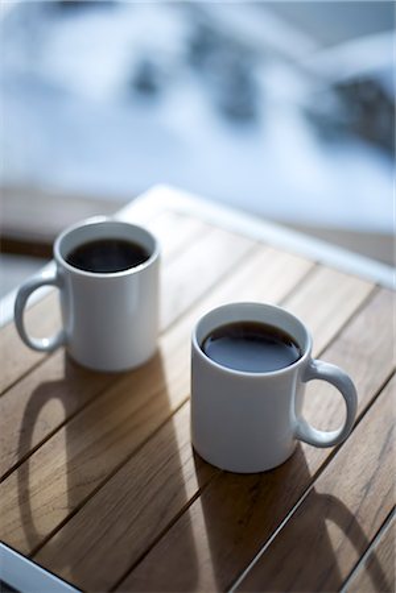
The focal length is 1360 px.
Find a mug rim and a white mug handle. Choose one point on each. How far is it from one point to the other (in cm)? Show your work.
Mug rim: pixel (250, 372), depth ≈ 93.7 cm
White mug handle: pixel (349, 399), depth ≈ 93.3 cm
Gap across the image ≈ 7.0 cm
Depth gap = 93.7 - 93.3 = 0.4 cm
Distance = √(gap across the image² + depth gap²) = √(7.0² + 0.4²) = 7.0 cm
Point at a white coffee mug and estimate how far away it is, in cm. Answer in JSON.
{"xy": [258, 398], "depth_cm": 92.2}
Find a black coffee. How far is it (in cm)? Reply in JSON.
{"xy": [251, 347], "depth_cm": 96.9}
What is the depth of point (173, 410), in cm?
102.1
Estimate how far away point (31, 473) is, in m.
0.966
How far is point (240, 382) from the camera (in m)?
0.914
